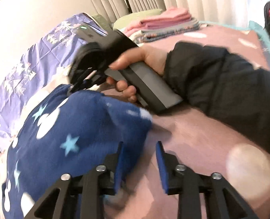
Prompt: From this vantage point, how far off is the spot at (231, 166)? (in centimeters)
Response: Somewhere near 8.4cm.

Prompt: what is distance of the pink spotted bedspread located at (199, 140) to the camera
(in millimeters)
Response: I'd estimate 117mm.

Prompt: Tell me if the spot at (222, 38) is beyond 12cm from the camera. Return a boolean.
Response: True

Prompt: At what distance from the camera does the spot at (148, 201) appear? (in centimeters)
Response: Approximately 8.9cm.

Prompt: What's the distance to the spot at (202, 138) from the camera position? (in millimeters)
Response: That's 117mm.

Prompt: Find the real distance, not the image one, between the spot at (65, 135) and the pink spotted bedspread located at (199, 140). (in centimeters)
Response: ~15.2cm

